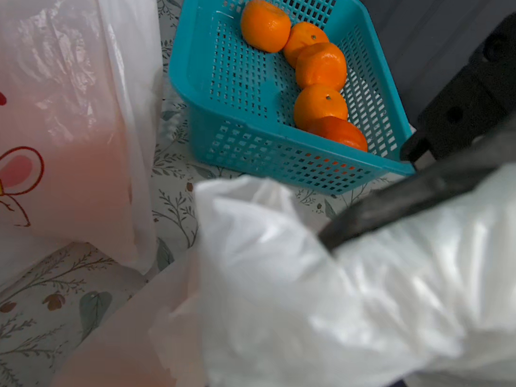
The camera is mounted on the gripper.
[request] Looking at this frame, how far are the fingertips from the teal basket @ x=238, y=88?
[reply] From the fingertips, the distance to the teal basket comes to 383 mm.
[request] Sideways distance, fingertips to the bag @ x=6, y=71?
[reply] The off-center distance of the bag @ x=6, y=71 from the gripper centerline is 157 mm left.
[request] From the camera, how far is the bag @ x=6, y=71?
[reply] The depth of the bag @ x=6, y=71 is 169 mm.
